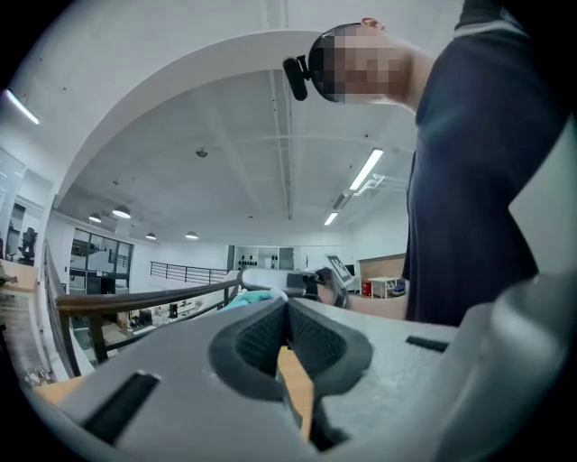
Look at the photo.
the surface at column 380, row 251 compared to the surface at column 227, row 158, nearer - the surface at column 227, row 158
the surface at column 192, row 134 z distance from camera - 2.01 metres
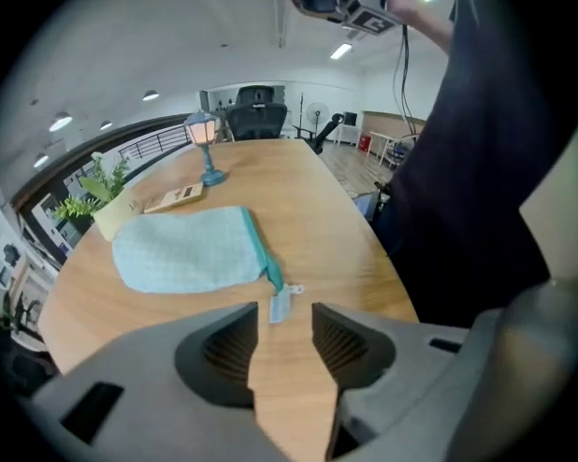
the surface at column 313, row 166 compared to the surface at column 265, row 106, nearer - the surface at column 313, row 166
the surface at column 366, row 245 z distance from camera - 0.22 metres
